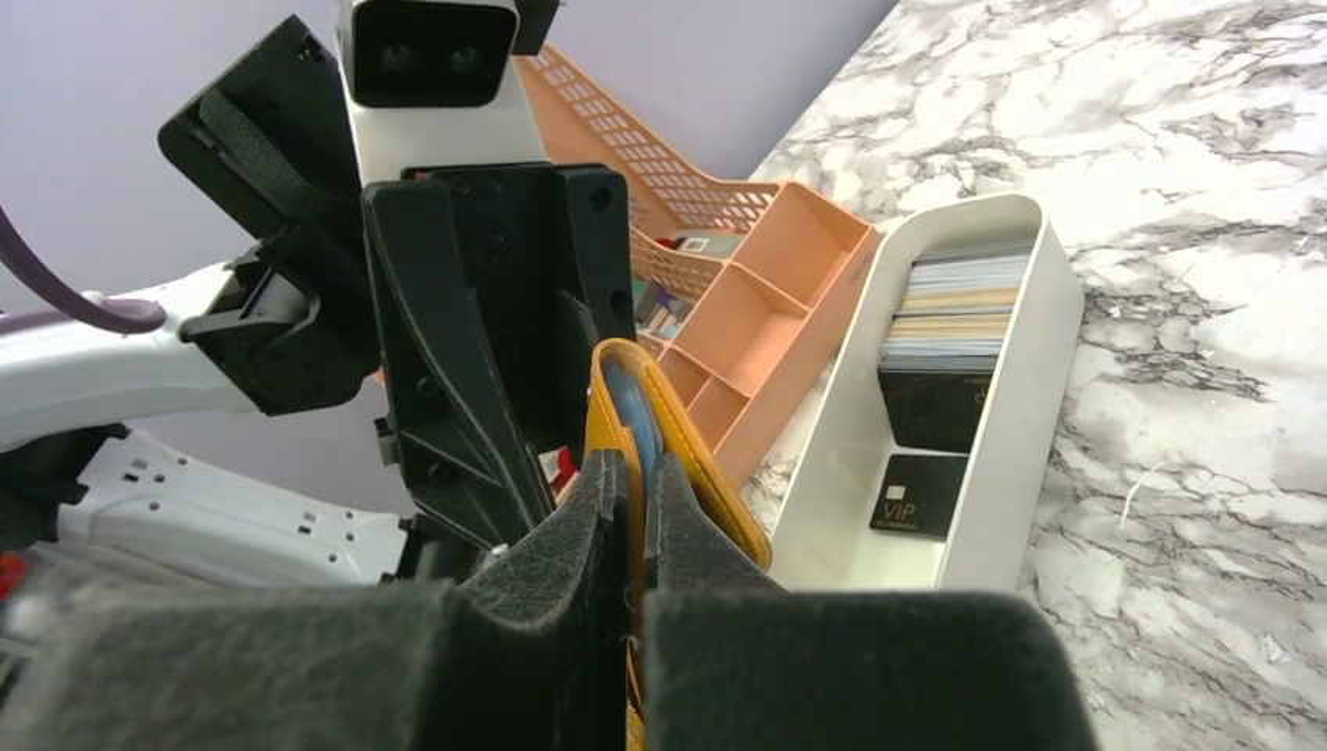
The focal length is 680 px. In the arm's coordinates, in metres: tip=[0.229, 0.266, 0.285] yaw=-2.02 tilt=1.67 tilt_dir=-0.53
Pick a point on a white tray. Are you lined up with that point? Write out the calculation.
White tray: at (831, 554)
Spot straight below the gripper: (643, 465)
Error right in the picture: about -0.063 m, ignoring height (the point only appears right of the landing spot because of the viewpoint)
Error up in the picture: about 0.124 m, ignoring height (the point only appears below the landing spot because of the viewpoint)
Picture right, in the arm's axes = (cos(yaw), sin(yaw)) = (cos(-2.02), sin(-2.02)) = (-0.434, -0.901)
Picture up, in the arm's axes = (-sin(yaw), cos(yaw)) = (0.901, -0.434)
Move = error right * picture right + error up * picture up = -0.063 * (-0.434, -0.901) + 0.124 * (0.901, -0.434) = (0.139, 0.003) m
Goal = tip + move = (0.229, 0.266) + (0.139, 0.003) = (0.368, 0.269) m
Distance to move = sqrt(0.139^2 + 0.003^2) = 0.139 m
Lined up (within 0.02 m)? 0.139 >= 0.02, so no
